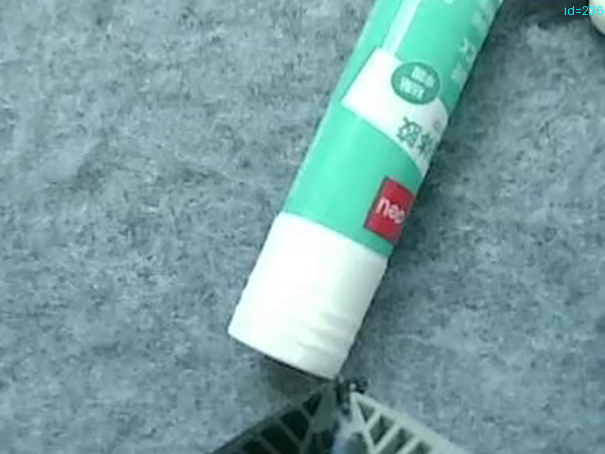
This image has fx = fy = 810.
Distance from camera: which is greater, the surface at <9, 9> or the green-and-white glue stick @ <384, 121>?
The surface at <9, 9>

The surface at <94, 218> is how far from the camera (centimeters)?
15.5 cm

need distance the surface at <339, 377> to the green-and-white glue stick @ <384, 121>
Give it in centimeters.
4.4 cm

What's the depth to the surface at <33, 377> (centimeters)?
15.1 cm

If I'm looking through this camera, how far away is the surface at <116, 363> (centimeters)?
14.8 cm

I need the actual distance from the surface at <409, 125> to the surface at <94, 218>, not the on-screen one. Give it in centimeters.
6.4 cm

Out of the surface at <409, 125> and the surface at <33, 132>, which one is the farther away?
The surface at <33, 132>

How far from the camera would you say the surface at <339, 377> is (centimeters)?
13.6 cm

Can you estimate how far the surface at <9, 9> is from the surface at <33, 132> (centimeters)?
2.6 cm

